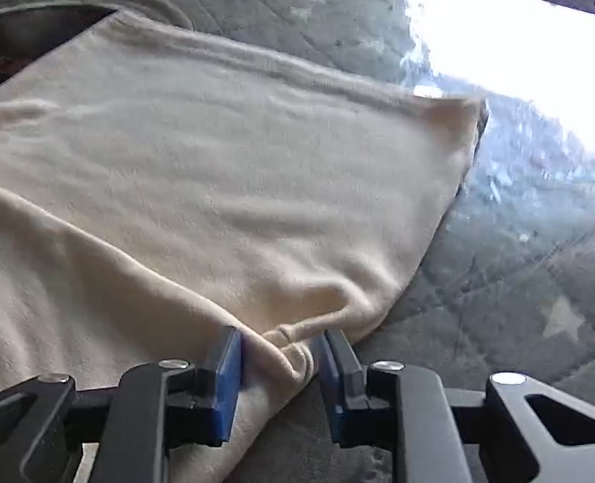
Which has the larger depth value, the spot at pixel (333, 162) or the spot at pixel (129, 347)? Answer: That's the spot at pixel (333, 162).
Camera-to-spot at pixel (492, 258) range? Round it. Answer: I'd estimate 0.23 m.
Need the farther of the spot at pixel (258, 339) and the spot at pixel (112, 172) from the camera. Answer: The spot at pixel (112, 172) sits farther back.
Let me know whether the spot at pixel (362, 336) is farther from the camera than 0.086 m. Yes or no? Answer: yes
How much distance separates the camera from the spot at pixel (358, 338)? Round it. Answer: Roughly 0.19 m from the viewpoint.
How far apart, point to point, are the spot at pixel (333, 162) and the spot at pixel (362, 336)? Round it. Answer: Straight line: 0.11 m.
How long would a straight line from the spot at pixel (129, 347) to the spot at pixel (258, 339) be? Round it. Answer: Just about 0.05 m.
